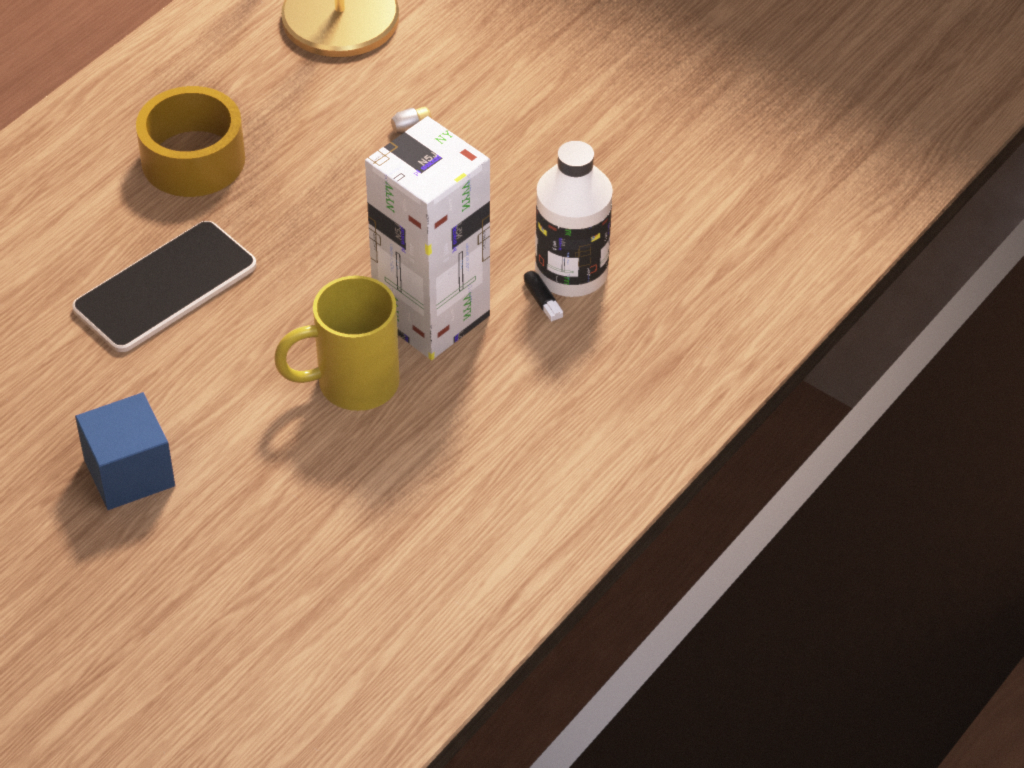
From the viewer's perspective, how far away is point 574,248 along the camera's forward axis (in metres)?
2.063

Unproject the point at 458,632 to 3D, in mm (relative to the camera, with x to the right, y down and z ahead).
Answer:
(-41, 192, 1882)

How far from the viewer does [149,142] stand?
2161mm

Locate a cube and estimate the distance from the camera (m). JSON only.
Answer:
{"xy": [125, 450], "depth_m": 1.922}

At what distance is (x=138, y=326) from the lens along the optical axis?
2.073 m

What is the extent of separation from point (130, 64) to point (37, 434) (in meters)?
0.451

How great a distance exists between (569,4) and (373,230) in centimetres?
46.0

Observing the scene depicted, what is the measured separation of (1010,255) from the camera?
1.882m

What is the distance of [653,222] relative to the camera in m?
2.168

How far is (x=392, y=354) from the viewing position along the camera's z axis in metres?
1.998

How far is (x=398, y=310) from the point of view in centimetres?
205.2

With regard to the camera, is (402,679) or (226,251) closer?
(402,679)

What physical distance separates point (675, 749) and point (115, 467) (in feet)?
1.642

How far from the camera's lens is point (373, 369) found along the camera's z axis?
78.36 inches

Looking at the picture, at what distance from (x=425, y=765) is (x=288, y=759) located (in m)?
0.102

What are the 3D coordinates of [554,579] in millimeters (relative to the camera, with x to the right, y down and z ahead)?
(33, 154, 1915)

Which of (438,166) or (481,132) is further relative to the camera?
(481,132)
